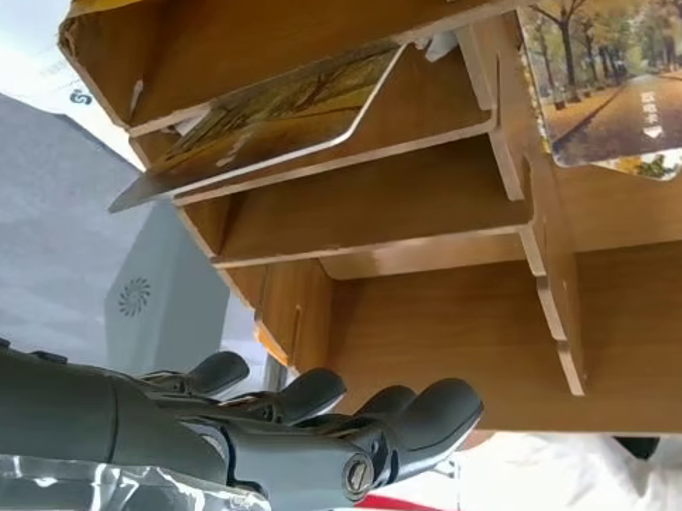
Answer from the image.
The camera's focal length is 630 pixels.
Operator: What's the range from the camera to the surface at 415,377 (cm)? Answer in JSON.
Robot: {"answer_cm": 22.5}
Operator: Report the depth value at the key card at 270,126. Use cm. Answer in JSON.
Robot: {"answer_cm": 11.8}
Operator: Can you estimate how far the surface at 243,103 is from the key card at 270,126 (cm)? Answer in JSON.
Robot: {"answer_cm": 3.1}
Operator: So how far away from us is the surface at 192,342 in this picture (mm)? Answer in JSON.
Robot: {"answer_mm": 1357}
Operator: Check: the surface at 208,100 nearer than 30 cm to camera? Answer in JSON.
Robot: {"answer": true}
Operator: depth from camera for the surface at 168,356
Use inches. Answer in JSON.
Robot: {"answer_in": 51.5}
